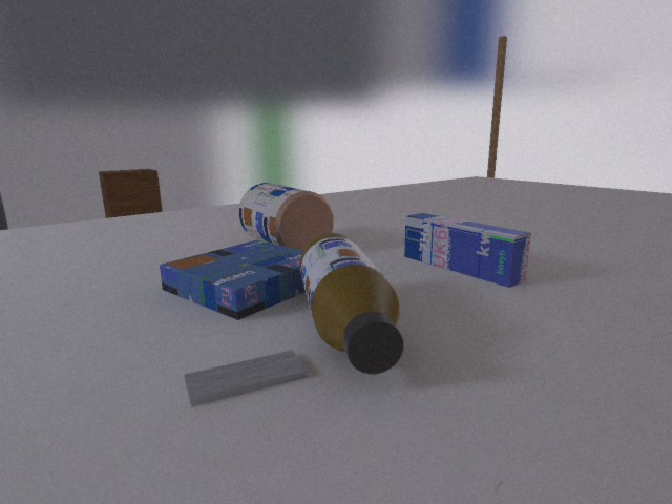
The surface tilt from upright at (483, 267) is 0 degrees.
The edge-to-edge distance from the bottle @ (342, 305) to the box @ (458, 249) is 107 millimeters.
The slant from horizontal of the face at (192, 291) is 90 degrees.
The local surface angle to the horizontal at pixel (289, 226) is 90 degrees.
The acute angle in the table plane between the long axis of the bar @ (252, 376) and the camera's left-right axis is 25 degrees.
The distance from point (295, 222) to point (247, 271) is 117 millimeters.
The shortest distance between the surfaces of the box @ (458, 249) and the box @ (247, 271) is 111 millimeters.
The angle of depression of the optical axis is 16 degrees.
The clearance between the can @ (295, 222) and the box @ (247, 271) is 10 millimeters.
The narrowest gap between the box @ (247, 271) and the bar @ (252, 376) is 67 millimeters.
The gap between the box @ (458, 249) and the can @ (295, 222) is 81 millimeters.
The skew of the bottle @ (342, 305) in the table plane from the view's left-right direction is 81 degrees.
